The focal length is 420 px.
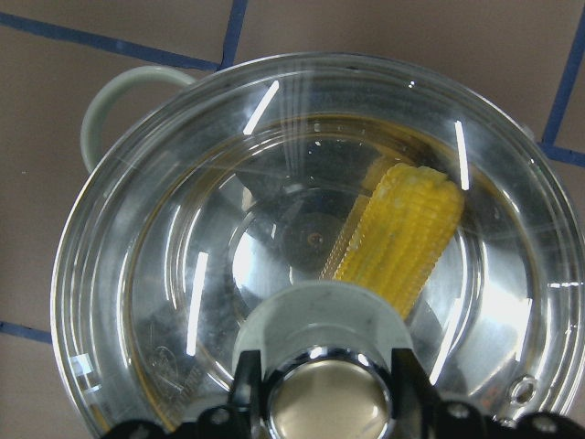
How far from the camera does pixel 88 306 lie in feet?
0.68

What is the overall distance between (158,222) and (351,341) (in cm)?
13.1

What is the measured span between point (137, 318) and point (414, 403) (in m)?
0.17

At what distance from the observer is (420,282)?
0.809 ft

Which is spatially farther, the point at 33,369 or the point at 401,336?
the point at 33,369

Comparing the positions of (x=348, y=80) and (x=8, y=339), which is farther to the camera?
(x=8, y=339)

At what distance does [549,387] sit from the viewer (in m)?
0.21

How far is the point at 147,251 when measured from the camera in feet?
0.77

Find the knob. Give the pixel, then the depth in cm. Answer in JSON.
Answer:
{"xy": [324, 407], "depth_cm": 14.3}

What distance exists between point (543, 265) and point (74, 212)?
229 mm

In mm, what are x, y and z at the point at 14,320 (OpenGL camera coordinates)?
(-228, -81, -344)

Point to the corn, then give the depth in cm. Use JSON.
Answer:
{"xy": [403, 228], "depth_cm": 23.2}

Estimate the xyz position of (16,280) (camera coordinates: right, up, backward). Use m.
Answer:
(-0.221, -0.047, -0.338)

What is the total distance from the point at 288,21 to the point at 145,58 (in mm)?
106

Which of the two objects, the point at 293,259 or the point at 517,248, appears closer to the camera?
the point at 517,248

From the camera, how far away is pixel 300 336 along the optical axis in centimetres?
15.9

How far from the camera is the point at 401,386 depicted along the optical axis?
0.14 meters

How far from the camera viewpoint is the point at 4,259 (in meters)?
0.34

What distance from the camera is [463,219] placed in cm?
23.1
